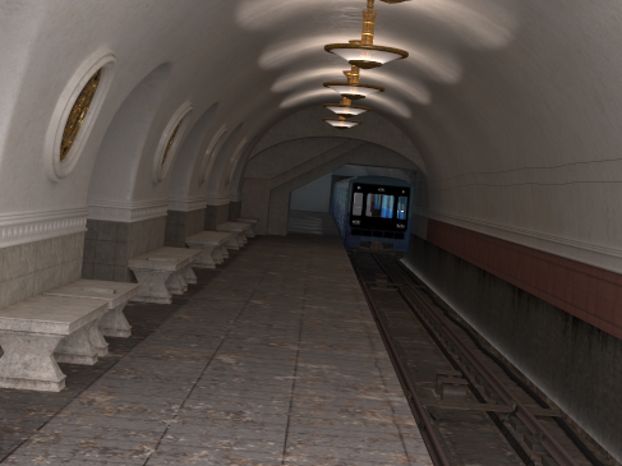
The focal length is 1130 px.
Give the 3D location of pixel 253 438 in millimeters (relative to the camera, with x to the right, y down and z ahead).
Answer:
(-362, 1296, 7263)

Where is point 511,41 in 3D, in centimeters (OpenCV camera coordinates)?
(234, -224, 1307)

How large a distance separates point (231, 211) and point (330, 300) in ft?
52.6

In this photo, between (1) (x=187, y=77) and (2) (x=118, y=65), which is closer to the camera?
(2) (x=118, y=65)

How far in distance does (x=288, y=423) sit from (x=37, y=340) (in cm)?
192

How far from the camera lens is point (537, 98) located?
46.8 feet

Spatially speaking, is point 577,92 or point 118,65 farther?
point 577,92

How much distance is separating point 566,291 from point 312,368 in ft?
18.1

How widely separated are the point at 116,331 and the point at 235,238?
596 inches

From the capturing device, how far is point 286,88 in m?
24.2

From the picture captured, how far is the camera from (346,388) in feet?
30.6

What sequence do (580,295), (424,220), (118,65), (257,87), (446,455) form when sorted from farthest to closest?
(424,220) → (257,87) → (580,295) → (446,455) → (118,65)

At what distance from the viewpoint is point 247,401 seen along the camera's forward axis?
27.7ft

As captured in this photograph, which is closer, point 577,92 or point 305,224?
point 577,92

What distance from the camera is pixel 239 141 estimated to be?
26733 millimetres

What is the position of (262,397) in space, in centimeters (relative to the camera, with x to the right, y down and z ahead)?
(-36, 124, 864)

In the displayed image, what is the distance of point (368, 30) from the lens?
13237mm

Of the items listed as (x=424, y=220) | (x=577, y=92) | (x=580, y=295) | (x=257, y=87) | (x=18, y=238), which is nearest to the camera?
(x=18, y=238)

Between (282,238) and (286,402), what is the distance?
2498cm

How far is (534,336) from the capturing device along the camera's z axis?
16951mm

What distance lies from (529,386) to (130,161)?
22.2 ft

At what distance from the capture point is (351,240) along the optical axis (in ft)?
122

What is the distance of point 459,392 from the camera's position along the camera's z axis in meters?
15.2
